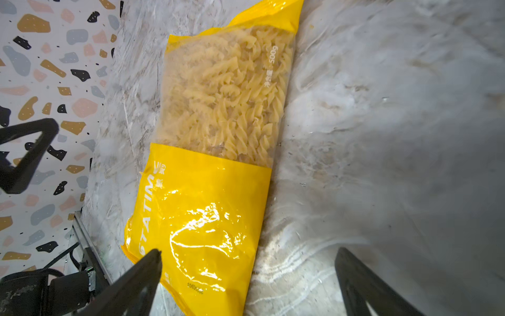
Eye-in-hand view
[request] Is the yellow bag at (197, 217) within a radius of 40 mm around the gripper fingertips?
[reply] No
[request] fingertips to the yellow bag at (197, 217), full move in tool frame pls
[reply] Left by 43 mm; down by 25 mm; forward by 53 mm
